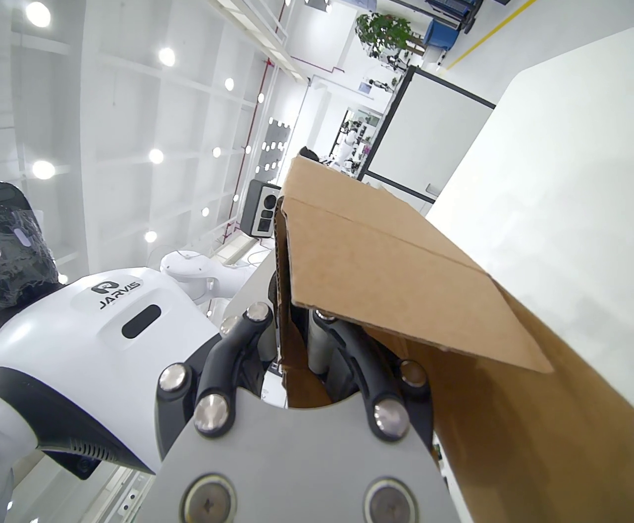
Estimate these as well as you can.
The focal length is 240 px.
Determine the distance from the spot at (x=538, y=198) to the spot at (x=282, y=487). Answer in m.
0.457 m.
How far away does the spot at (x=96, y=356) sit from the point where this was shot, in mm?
291 mm.
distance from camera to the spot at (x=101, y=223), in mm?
3739 mm.
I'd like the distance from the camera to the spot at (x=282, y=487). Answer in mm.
47 mm.
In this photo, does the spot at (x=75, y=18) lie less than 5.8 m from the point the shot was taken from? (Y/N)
Y.
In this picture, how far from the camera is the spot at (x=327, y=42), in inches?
216.4 in.
